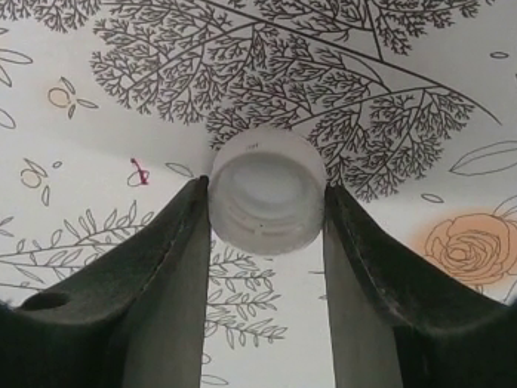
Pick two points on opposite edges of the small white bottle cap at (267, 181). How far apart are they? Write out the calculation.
Actual size ≈ 3.2 cm
Opposite edges: (261, 253), (273, 128)
Size in the image = sqrt((273 - 261)^2 + (253 - 128)^2) = 126 px
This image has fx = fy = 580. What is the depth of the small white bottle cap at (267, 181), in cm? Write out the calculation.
Depth = focal length * actual size / size in the image = 580 * 3.2 / 126 = 14.7 cm
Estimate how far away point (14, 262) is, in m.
0.176
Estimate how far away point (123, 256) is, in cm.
9.4
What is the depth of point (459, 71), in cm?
13.5
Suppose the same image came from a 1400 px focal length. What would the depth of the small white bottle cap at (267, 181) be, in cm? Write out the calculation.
Depth = focal length * actual size / size in the image = 1400 * 3.2 / 126 = 35.6 cm
